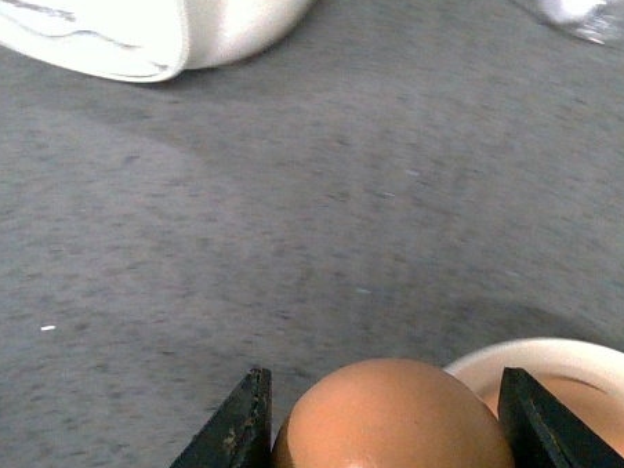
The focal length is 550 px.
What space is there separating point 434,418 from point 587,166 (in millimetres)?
222

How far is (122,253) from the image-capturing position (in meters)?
0.254

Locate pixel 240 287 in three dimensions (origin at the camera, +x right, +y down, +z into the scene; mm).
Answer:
(-31, 24, 241)

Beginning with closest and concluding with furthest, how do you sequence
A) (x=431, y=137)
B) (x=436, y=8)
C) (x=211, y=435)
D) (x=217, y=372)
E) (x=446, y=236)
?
1. (x=211, y=435)
2. (x=217, y=372)
3. (x=446, y=236)
4. (x=431, y=137)
5. (x=436, y=8)

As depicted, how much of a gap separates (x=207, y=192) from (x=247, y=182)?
0.065 feet

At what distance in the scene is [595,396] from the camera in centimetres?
17.0

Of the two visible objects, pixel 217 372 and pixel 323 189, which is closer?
pixel 217 372

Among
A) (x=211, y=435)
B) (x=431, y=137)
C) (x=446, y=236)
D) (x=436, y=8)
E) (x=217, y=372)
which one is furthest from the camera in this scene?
(x=436, y=8)

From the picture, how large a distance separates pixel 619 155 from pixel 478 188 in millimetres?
73

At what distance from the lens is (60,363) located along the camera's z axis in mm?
230

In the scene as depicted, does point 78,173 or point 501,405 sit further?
point 78,173

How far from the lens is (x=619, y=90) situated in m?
0.284

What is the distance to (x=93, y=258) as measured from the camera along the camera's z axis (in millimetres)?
254

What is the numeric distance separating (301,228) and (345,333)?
0.179ft

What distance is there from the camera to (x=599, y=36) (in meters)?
0.297

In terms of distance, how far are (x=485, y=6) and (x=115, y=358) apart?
27.5cm

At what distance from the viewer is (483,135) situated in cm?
27.4

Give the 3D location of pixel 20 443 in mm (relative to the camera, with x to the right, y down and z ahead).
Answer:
(-116, 83, 215)

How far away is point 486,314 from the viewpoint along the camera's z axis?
22.7 centimetres

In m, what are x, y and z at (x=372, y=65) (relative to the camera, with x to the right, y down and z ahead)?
(0.033, -0.091, 0.302)

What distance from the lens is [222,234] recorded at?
256 mm

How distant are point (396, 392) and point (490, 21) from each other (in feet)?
0.940

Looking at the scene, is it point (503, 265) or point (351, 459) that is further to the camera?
point (503, 265)
